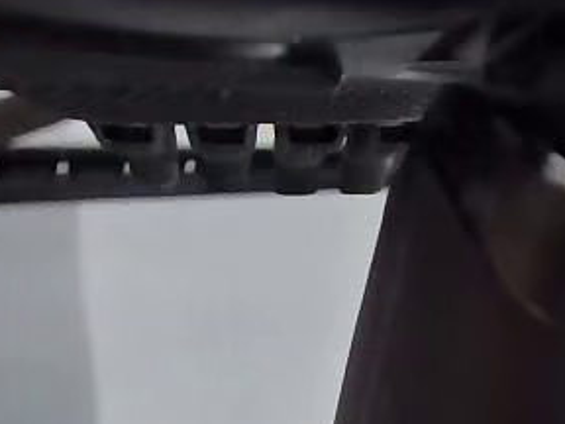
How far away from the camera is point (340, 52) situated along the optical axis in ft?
0.182

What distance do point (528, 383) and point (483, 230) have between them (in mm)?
14

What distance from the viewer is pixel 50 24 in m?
0.052

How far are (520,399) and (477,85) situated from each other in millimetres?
30

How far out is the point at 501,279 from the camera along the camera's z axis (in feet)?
0.173

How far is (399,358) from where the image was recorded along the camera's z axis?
0.202 feet

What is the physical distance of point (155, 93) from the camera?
6.7 centimetres

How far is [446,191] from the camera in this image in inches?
2.39

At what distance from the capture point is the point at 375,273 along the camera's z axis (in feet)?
0.232

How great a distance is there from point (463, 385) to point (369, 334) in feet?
0.046

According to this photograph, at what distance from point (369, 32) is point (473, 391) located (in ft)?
0.112

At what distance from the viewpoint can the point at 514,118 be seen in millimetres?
56

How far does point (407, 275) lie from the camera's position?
0.063 m

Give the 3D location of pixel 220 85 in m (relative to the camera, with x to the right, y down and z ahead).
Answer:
(-0.007, -0.014, 0.064)

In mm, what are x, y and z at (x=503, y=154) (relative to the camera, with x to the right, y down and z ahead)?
(20, -5, 55)

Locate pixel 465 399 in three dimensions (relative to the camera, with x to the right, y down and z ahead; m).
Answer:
(0.017, 0.018, 0.056)
